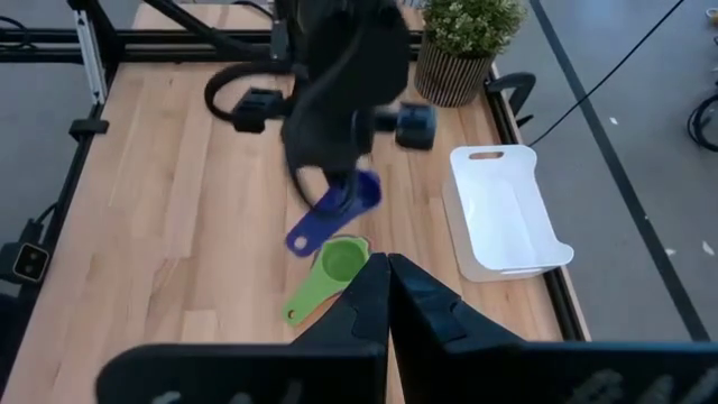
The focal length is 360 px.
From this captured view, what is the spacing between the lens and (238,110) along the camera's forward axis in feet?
1.06

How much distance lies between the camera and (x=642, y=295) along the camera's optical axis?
1.45m

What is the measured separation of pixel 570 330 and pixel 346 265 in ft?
1.07

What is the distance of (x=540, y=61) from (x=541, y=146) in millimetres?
639

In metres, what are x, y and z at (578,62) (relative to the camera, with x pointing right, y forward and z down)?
(1.296, 2.109, -0.834)

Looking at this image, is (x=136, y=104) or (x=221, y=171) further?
(x=136, y=104)

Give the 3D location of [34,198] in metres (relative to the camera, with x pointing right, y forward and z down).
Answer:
(-0.525, 0.589, -0.012)

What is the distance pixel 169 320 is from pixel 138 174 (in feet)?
0.83

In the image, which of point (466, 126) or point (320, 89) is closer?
point (320, 89)

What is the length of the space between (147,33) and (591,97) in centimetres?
213.5

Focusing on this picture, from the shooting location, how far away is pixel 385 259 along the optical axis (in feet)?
0.33

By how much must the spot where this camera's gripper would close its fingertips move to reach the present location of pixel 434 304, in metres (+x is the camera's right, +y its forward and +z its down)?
(0.005, -0.036, 0.001)

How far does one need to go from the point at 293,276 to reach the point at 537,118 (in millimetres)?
1789

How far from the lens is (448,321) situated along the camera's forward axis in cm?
6.6

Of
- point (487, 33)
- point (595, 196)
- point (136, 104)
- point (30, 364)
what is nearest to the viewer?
point (30, 364)

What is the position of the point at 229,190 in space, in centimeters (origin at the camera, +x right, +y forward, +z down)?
(-20.5, 58.8, -2.4)

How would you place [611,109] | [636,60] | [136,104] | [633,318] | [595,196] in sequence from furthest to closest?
[636,60], [611,109], [595,196], [633,318], [136,104]

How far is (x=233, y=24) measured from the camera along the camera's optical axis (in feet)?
2.55

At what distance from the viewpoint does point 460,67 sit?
0.61m

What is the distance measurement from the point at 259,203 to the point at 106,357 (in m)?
0.28

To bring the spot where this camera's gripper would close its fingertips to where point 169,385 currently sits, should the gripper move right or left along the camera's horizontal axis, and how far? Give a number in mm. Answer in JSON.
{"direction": "left", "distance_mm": 29}

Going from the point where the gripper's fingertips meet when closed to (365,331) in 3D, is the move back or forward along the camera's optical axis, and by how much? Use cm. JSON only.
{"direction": "back", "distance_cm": 4.8}

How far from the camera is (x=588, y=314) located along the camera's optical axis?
1396 millimetres

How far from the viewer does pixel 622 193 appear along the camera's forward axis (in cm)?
167.9

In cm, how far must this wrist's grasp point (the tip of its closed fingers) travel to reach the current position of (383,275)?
2.3

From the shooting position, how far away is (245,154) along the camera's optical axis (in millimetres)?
624

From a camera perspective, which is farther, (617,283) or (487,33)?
(617,283)
